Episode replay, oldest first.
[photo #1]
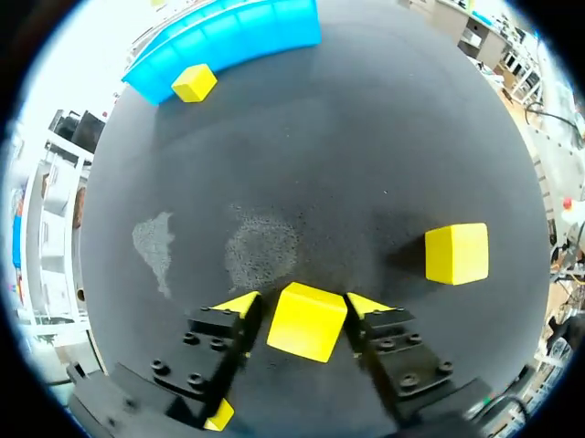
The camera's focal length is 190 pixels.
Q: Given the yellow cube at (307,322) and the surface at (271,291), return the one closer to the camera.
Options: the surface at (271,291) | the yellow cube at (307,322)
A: the yellow cube at (307,322)
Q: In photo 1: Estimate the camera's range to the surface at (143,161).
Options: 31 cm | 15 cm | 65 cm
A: 15 cm
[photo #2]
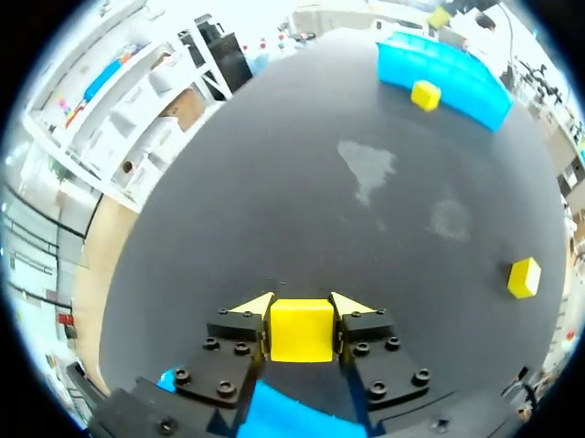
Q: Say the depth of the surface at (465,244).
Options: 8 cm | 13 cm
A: 13 cm
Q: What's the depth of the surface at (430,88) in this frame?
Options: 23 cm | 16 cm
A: 16 cm
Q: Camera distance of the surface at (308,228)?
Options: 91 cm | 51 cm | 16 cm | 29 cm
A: 16 cm
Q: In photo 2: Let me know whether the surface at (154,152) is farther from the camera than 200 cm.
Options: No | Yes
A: No
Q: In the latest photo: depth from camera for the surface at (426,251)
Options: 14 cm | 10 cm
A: 14 cm
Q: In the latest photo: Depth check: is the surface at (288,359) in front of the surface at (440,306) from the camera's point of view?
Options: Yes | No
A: Yes
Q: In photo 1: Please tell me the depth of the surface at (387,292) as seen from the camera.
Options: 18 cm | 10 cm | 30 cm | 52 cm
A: 10 cm
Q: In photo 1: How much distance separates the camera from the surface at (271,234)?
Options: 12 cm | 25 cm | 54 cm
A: 12 cm
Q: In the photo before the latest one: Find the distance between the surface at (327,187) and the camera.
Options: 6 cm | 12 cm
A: 12 cm
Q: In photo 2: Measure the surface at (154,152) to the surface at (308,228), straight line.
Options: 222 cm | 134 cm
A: 134 cm
